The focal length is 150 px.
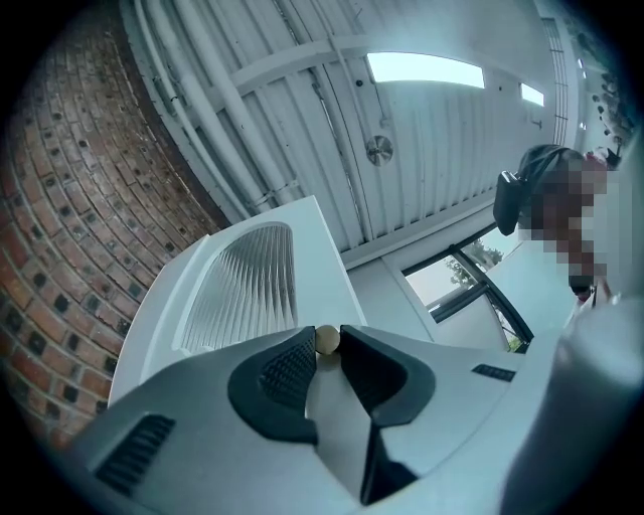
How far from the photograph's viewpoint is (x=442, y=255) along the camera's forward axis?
1.71 metres

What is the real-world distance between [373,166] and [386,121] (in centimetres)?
42.6

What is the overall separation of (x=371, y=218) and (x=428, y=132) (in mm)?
1094

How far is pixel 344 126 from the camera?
39.74 inches

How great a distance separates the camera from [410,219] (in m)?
1.71

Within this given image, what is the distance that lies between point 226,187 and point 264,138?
0.53 metres

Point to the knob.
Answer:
(327, 340)

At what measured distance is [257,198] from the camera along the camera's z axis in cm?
88.5

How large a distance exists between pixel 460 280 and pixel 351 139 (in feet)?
6.32

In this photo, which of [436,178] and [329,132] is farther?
[436,178]

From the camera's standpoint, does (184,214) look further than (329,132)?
No

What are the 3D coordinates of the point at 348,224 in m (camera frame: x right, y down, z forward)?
(0.287, -0.328, 1.656)

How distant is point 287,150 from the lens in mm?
1070

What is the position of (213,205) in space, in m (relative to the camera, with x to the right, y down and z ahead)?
(-0.717, -0.320, 0.850)

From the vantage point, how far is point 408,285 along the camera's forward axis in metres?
1.37

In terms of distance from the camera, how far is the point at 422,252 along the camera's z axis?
167.4 centimetres

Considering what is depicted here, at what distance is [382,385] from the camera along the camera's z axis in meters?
0.06

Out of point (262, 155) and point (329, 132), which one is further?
point (329, 132)
